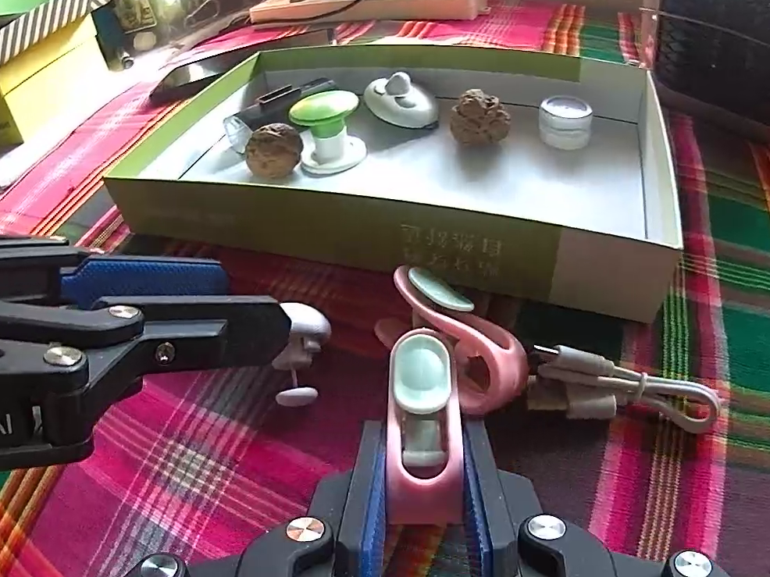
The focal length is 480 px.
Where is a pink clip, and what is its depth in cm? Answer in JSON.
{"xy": [423, 410], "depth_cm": 11.2}
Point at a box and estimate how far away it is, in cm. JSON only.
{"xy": [584, 229], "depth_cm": 13.0}
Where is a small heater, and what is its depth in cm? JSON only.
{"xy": [736, 1], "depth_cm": 17.5}
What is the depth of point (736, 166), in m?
0.21
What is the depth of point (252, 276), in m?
0.18
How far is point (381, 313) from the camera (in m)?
0.17
